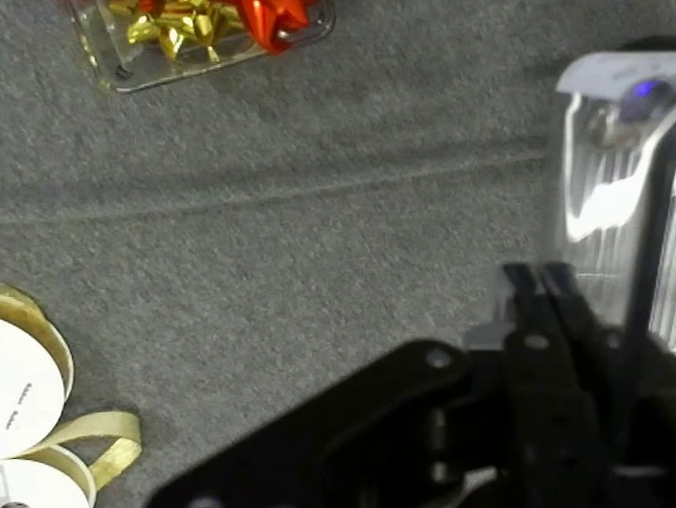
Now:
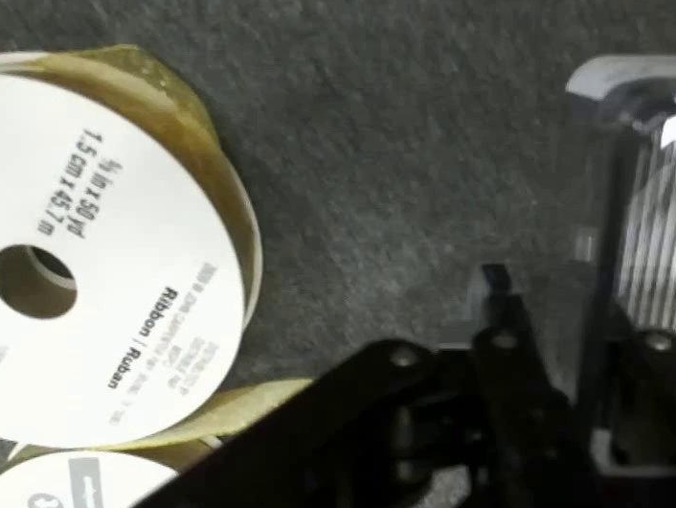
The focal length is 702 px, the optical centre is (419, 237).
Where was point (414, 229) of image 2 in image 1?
[140, 339]
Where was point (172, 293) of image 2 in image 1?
[30, 385]
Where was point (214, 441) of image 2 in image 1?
[58, 447]
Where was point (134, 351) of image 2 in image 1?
[15, 411]
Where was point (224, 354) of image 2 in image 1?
[57, 407]
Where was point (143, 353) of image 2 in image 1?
[19, 412]
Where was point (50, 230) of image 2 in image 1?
out of view
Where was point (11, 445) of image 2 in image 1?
out of view
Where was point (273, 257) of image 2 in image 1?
[77, 361]
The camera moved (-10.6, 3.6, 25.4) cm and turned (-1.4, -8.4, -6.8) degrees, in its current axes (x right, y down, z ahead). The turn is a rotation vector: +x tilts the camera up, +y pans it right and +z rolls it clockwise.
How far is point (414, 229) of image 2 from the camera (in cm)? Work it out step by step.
In image 1: (140, 339)
Lens distortion: small
With the camera's turn undone = (140, 339) rotated by (1.4, 8.4, 6.8) degrees = (245, 291)
Shift in x = 245 - 414 = -169 px
Pixels from centre = 245 - 419 = -174 px
Depth = (focal length × move right - pixels from centre × move ahead) / shift = (702 × (-10.6) - (-174) × 25.4) / (-169) = (-7441.2 - (-4419.6)) / (-169) = -3021.6 / (-169) = 17.9 cm
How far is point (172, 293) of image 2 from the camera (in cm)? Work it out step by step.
In image 1: (30, 385)
Lens distortion: small
With the camera's turn undone = (30, 385) rotated by (1.4, 8.4, 6.8) degrees = (144, 320)
Shift in x = 144 - 172 = -28 px
Pixels from centre = 144 - 419 = -275 px
Depth = (focal length × move right - pixels from centre × move ahead) / shift = (702 × (-10.6) - (-275) × 25.4) / (-28) = (-7441.2 - (-6985)) / (-28) = -456.2 / (-28) = 16.3 cm
